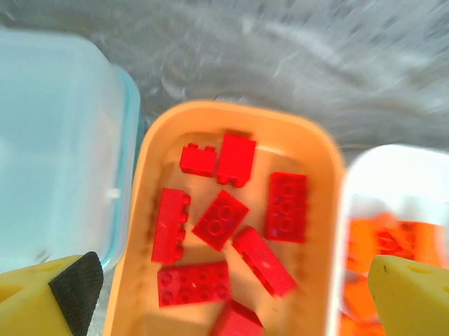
(1) Taking x to grow rightward, would the offset dx = x_centre - x_object for the orange tray at column 316, row 210 be positive or negative?
Solution: negative
(2) Which way, left or right, should you tell someone standing in front of the camera and facing it to turn so the orange tray at column 316, row 210 is straight ahead?
Solution: left
